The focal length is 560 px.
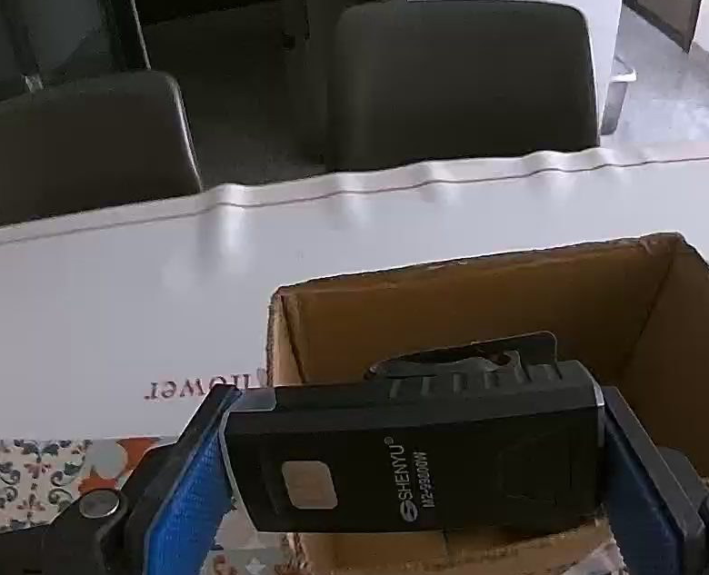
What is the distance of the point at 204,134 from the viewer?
2056 millimetres

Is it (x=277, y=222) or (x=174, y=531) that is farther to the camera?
(x=277, y=222)

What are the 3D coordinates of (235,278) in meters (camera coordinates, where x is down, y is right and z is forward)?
(-0.008, -0.110, 0.511)

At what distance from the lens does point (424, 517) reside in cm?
9.9

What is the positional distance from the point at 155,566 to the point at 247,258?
18.45 inches

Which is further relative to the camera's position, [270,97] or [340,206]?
[270,97]

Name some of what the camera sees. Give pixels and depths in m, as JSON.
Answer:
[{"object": "open cardboard box", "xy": [684, 324], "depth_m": 0.287}]

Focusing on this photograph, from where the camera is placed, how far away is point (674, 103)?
2.09 m

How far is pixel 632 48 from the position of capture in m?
2.50

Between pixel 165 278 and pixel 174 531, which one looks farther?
pixel 165 278

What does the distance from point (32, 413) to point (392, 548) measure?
0.32 m

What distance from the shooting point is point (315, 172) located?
1.81 metres

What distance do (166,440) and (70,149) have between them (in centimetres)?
41.3

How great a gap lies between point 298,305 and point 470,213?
30.4 cm

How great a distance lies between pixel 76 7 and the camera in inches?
49.66

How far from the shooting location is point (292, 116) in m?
2.08

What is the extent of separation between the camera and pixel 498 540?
0.32 m

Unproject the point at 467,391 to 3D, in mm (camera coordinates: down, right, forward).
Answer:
(19, 20, 99)
